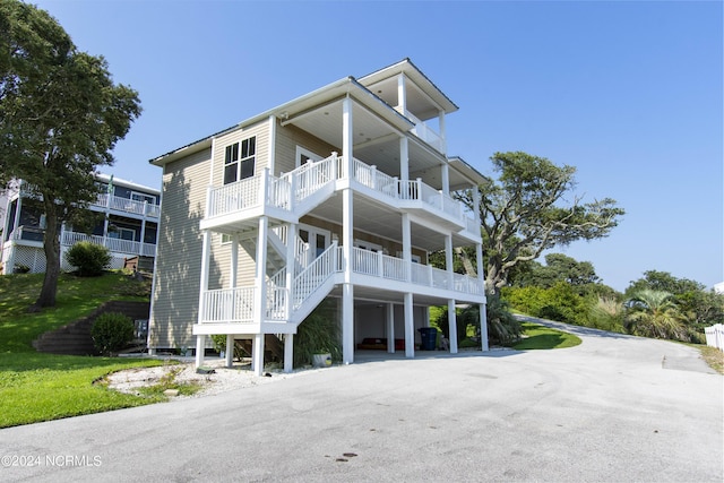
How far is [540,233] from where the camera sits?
3238 centimetres

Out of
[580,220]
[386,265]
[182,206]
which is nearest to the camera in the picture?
[386,265]

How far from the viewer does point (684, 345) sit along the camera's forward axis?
2180 cm

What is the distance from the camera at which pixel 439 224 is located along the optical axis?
19.9 metres

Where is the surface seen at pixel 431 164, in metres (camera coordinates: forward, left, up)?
(21.89, -3.30, 3.65)

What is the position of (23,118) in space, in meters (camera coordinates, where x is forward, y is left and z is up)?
(18.61, 13.65, 4.97)

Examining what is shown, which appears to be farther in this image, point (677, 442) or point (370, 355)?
point (370, 355)

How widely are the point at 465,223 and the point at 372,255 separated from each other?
725cm

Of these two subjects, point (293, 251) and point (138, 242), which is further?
point (138, 242)

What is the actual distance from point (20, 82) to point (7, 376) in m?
13.7

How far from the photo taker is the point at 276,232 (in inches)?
620

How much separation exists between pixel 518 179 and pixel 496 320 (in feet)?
38.0

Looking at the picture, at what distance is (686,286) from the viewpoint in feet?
188

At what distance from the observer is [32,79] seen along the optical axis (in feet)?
55.9

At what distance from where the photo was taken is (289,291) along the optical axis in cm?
1241

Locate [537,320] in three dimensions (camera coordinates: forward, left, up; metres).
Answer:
(32.69, -12.45, -5.60)

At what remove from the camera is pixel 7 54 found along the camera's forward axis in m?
15.6

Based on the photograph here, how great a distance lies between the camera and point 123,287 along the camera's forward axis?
2569cm

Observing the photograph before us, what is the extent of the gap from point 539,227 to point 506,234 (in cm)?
246

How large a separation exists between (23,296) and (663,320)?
111 ft

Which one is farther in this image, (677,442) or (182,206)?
(182,206)

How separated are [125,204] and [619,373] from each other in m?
33.6

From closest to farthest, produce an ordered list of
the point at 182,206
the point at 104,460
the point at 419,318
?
1. the point at 104,460
2. the point at 182,206
3. the point at 419,318
